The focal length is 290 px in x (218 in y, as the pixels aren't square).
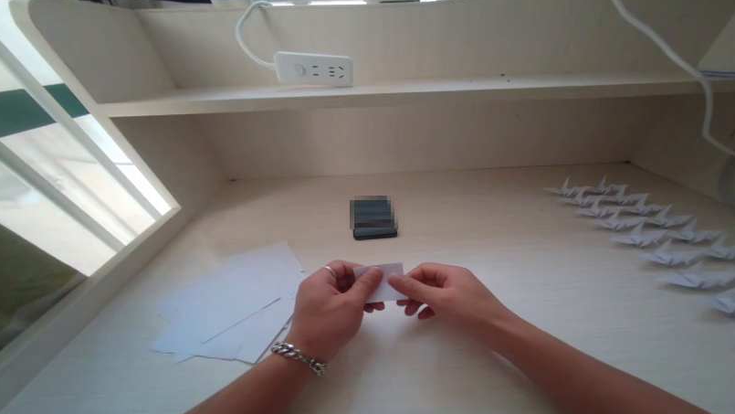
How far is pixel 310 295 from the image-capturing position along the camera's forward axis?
24.6 cm

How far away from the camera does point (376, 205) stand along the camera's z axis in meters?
0.552

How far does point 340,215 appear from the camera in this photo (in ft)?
1.752

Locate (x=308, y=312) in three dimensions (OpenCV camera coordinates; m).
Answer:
(-0.051, 0.122, 0.235)

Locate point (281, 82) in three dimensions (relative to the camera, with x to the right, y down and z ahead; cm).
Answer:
(-13.0, -24.7, 50.2)

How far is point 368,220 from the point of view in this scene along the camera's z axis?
1.655ft

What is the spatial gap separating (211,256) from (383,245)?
259 millimetres

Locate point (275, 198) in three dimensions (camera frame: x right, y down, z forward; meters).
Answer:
(-0.189, -0.015, 0.622)

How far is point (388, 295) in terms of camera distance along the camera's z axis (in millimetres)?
274

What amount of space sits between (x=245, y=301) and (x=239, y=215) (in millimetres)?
265

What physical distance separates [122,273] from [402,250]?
377 millimetres

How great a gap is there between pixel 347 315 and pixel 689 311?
15.60 inches

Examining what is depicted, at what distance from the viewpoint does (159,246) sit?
45.7 cm

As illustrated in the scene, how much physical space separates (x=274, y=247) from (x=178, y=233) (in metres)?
0.186

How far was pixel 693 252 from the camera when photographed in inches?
14.01

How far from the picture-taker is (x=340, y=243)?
0.452m

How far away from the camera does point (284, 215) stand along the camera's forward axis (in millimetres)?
545
